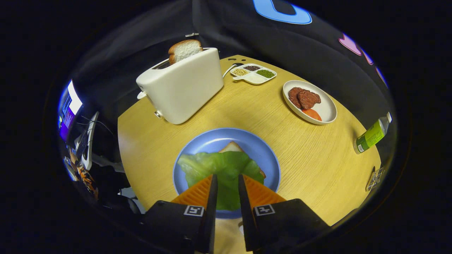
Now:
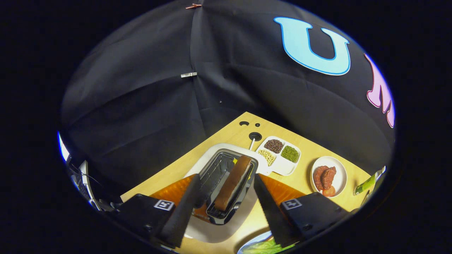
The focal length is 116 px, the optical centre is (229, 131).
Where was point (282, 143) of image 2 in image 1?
[260, 67]
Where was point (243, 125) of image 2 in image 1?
[231, 60]
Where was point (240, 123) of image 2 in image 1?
[228, 59]
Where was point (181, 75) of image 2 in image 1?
[185, 35]
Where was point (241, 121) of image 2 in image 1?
[229, 58]
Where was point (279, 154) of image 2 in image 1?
[254, 71]
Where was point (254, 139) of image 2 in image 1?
[235, 65]
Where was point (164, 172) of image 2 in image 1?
hidden
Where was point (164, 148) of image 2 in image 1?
hidden
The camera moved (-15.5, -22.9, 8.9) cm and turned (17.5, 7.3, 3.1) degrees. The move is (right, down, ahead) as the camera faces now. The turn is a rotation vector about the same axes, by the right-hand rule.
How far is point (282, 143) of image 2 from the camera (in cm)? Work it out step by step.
Same point in image 1: (260, 67)
Lens distortion: too large to triangulate
Estimated depth ≈ 42.9 cm
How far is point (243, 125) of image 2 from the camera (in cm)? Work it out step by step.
Same point in image 1: (231, 60)
Lens distortion: too large to triangulate
Estimated depth ≈ 55.2 cm
